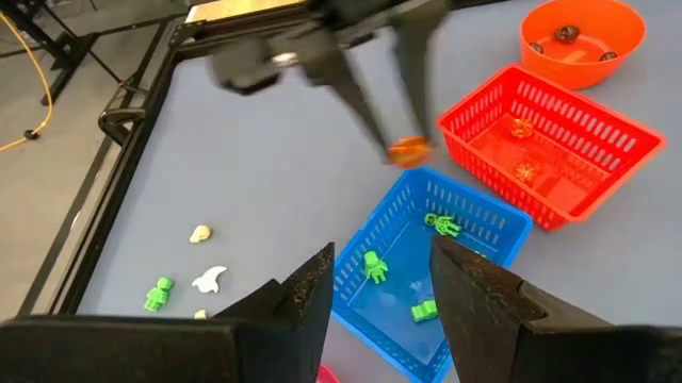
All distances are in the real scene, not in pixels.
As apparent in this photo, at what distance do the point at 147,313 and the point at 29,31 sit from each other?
2.891 m

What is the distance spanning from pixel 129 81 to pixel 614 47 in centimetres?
262.7

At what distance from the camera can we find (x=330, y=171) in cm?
40.5

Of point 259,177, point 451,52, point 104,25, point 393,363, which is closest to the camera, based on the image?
point 393,363

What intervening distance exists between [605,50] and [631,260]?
0.862 ft

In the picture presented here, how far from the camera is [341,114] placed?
44.8cm

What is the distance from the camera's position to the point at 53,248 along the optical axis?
165.5cm

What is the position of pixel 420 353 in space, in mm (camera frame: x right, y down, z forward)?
(63, 131, 283)

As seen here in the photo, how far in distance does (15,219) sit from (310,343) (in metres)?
2.475

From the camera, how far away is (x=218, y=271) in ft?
1.193

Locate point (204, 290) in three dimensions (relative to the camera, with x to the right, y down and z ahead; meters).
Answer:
(-0.145, 0.099, 0.355)

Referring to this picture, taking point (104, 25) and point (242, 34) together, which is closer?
point (242, 34)

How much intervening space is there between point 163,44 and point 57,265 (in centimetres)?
164.3

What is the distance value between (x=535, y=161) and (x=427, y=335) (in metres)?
0.208

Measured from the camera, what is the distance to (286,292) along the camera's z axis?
7.0 cm

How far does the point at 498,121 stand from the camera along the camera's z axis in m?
0.387

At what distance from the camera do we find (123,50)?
252.4 centimetres

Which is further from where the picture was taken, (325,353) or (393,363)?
(325,353)

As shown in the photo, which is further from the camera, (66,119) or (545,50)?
(66,119)

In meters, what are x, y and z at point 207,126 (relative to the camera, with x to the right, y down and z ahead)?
(-0.197, -0.100, 0.494)

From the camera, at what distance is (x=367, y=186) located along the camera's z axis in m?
0.383

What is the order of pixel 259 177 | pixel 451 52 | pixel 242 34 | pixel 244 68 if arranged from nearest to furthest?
1. pixel 244 68
2. pixel 259 177
3. pixel 451 52
4. pixel 242 34

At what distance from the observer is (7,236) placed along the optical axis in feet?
5.793
